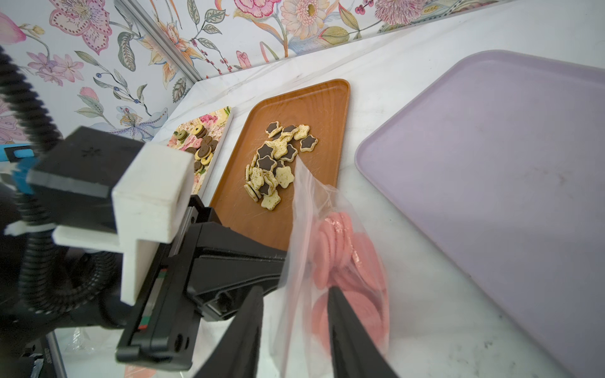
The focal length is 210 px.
From where the fingers are now, what move reaches the lilac tray seen at (486, 160)? Give all three directions.
A) left: 8 inches, then up: 0 inches, then forward: 5 inches
B) right: 8 inches, then up: 0 inches, then forward: 5 inches
Answer:
B) right: 8 inches, then up: 0 inches, then forward: 5 inches
move needed by the fingertips to reach the brown tray seen at (316, 105), gripper frame
A) left: 1 inch, then up: 1 inch, then forward: 13 inches
B) right: 1 inch, then down: 1 inch, then forward: 13 inches
C) left: 1 inch, then down: 1 inch, then forward: 13 inches
D) right: 1 inch, then up: 1 inch, then forward: 13 inches
Answer:
D) right: 1 inch, then up: 1 inch, then forward: 13 inches
